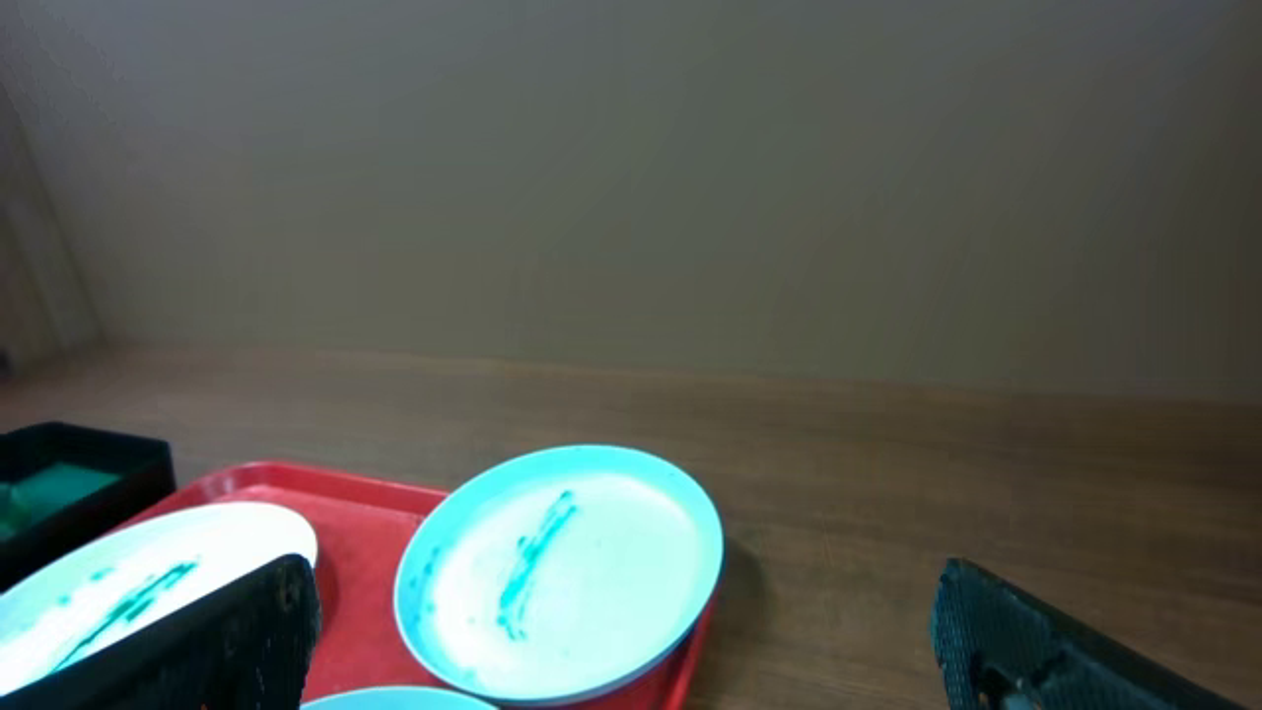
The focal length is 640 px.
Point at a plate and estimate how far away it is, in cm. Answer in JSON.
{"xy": [559, 568], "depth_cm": 36.9}
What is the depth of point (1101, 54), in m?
0.463
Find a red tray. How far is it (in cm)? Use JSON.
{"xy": [365, 513], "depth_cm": 45.4}
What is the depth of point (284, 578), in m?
0.086
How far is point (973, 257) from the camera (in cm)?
54.0
